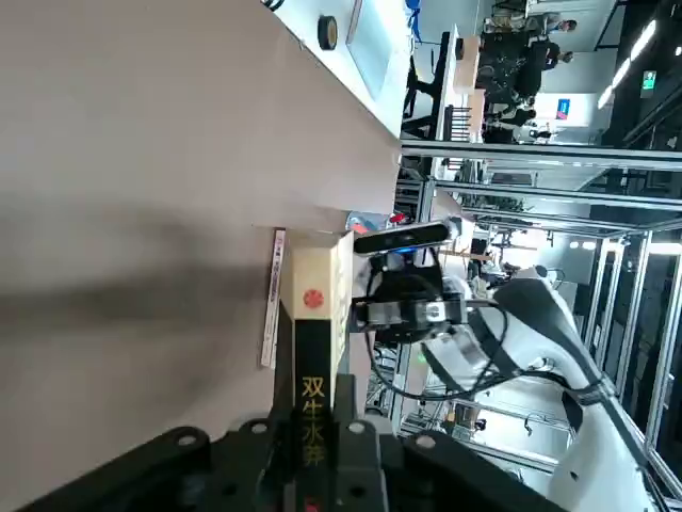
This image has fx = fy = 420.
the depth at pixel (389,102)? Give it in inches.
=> 43.8 inches.
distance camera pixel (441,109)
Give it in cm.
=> 191.7 centimetres.
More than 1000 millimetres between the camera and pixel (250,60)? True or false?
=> False.
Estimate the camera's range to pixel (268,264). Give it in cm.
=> 67.0 centimetres.
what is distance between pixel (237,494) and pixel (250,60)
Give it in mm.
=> 580 millimetres.
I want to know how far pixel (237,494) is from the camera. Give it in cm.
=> 7.7 centimetres.
